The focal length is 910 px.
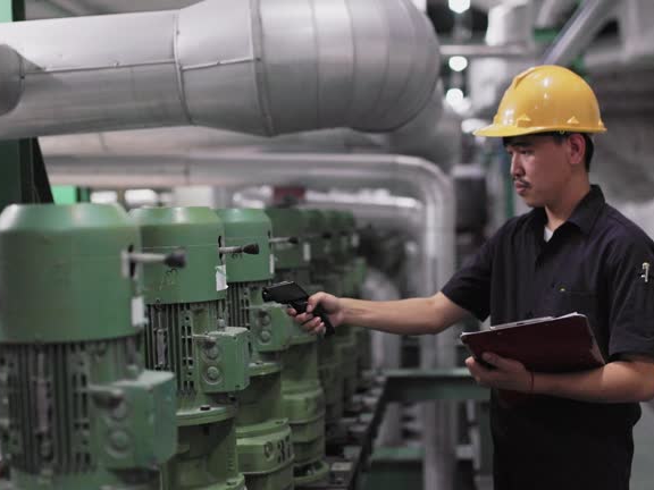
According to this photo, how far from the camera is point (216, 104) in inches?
95.2

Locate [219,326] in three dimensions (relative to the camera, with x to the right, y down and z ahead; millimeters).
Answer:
(-253, 192, 2154)

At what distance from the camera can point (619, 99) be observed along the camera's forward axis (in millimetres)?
9817

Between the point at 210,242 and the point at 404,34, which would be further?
the point at 404,34

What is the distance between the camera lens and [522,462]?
213cm

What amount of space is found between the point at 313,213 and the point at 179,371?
1.62m

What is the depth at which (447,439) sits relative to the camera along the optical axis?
219 inches

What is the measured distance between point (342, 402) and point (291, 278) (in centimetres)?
99

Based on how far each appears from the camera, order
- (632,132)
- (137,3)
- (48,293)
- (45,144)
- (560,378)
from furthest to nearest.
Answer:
(632,132), (45,144), (137,3), (560,378), (48,293)

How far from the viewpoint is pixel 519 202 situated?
7.51 m

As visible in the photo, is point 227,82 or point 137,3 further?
point 137,3

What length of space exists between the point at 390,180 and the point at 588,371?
3.83 m

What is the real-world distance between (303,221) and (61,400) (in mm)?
2017

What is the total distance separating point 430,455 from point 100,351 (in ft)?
14.2

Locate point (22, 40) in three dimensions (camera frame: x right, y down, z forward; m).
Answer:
(-0.81, -0.54, 2.42)

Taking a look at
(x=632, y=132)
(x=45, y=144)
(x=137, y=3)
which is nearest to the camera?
(x=137, y=3)

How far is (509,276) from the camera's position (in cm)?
222

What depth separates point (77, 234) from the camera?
55.4 inches

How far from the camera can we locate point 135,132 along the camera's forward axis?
4.03 m

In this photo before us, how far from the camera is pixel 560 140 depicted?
211 centimetres

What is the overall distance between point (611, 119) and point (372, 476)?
5.61 m

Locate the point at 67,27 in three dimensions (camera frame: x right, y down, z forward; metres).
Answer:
(-0.69, -0.58, 2.43)
